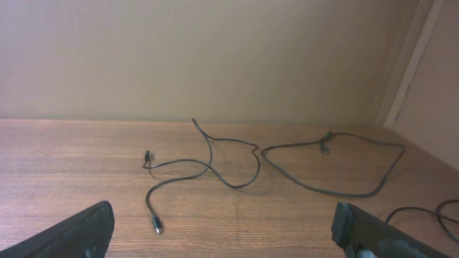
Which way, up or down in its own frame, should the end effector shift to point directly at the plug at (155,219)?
down
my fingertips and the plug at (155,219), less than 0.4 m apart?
yes
